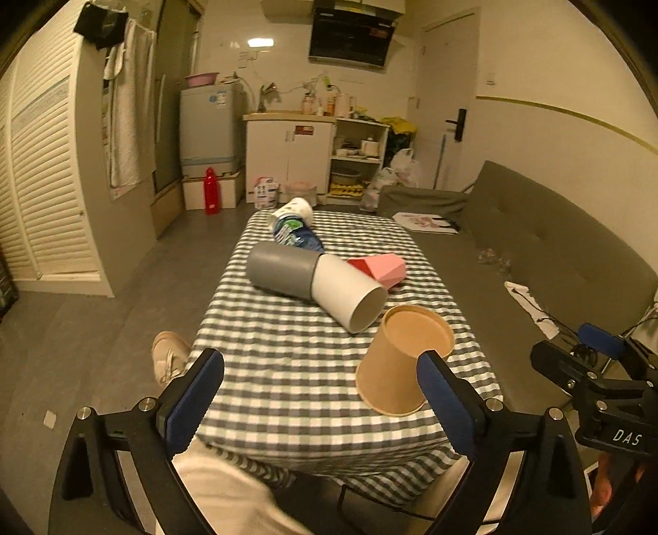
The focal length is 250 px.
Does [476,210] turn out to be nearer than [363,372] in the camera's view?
No

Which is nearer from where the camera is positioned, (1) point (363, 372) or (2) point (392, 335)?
(2) point (392, 335)

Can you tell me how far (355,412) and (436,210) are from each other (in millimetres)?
1371

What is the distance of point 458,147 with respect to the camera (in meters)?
1.407

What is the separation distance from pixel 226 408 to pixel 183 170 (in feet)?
6.970

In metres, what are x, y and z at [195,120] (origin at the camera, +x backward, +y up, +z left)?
(-1.508, 1.260, 0.967)

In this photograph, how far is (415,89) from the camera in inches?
72.98

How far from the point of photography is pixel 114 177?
872mm

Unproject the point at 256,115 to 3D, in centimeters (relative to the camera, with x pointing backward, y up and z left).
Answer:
(-167.0, 132.9, 50.1)

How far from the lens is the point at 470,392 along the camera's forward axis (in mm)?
72

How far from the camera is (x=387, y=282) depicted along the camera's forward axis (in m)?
0.373

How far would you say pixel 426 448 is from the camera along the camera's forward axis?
8.91 inches

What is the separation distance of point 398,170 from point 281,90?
4.367 feet

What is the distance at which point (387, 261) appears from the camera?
14.98 inches

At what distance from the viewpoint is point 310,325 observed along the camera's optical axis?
1.087 ft

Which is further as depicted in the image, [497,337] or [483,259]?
[483,259]

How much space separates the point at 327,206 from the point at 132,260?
161.3cm

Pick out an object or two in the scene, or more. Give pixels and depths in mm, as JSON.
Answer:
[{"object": "brown paper cup", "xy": [405, 358], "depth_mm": 199}, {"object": "bench", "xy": [287, 370], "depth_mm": 268}]
